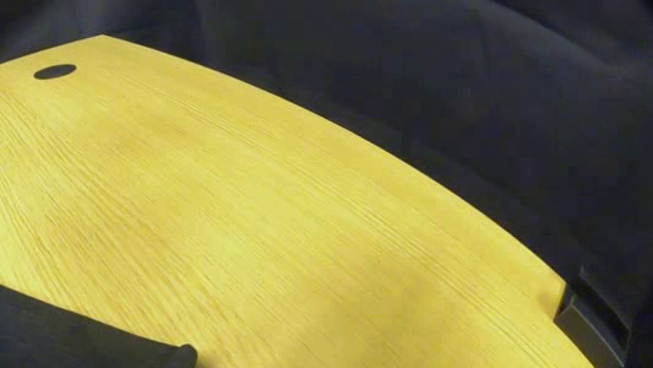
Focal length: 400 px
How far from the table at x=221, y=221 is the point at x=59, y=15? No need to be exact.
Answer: 27 in
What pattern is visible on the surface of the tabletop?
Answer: The tabletop displays a wood-grain pattern of fine, streaky lines.
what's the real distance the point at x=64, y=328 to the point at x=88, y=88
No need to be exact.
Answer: 12 in
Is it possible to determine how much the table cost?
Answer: The price of the table cannot be determined from this photo.
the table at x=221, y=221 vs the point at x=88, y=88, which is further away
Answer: the point at x=88, y=88
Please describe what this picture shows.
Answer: The picture shows a bare, yellowish wood-grain tabletop with a curved edge and a dark oval spot near one corner, set against dark fabric-like material, with black gripper parts visible at the lower edges.
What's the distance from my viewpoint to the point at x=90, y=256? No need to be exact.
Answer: 7 in
